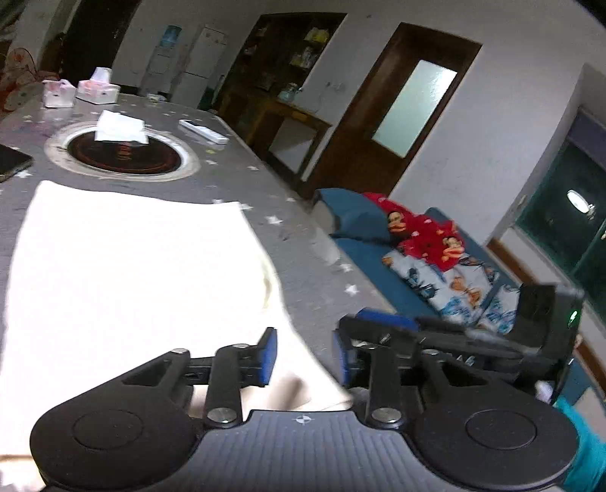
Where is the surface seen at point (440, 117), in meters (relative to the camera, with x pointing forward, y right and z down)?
(1.637, 0.970, -1.064)

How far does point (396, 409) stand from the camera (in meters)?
0.06

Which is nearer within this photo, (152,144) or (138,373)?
(138,373)

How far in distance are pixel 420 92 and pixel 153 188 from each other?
2479 millimetres

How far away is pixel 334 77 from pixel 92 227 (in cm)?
284.5

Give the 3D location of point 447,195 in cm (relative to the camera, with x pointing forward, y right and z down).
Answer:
(166.4, 95.0, -47.2)

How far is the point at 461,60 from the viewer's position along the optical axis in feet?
5.28

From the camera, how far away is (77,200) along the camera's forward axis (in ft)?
0.75

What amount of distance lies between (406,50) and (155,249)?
9.081 ft

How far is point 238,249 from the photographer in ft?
1.04

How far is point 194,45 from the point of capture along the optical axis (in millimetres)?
2970

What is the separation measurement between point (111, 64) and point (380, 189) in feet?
14.25

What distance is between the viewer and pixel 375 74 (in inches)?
78.87

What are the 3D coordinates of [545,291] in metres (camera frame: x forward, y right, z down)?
(0.168, 0.199, 0.021)

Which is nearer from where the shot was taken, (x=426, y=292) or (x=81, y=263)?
(x=81, y=263)

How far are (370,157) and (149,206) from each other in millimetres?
2395

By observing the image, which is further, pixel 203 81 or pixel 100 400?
pixel 203 81

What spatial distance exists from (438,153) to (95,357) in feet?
6.78

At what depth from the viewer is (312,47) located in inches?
103.56

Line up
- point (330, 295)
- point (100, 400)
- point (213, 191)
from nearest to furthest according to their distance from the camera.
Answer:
point (100, 400), point (330, 295), point (213, 191)

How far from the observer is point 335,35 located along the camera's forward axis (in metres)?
2.28

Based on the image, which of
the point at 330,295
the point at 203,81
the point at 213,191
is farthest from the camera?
the point at 203,81

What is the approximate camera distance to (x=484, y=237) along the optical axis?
1505 mm
